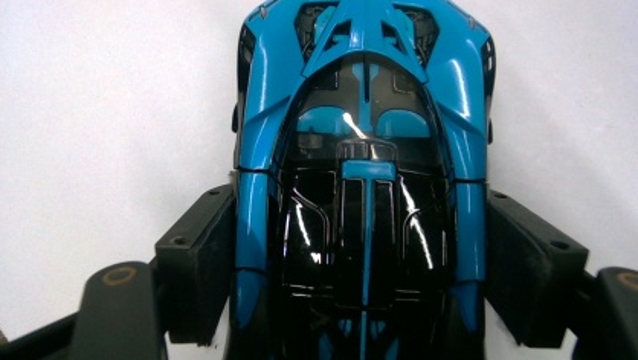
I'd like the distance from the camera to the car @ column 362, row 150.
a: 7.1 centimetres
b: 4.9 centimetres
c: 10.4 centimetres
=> a: 7.1 centimetres
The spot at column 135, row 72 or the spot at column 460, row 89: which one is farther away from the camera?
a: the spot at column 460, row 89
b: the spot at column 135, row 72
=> b: the spot at column 135, row 72
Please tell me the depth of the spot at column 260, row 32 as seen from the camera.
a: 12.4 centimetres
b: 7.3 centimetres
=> b: 7.3 centimetres
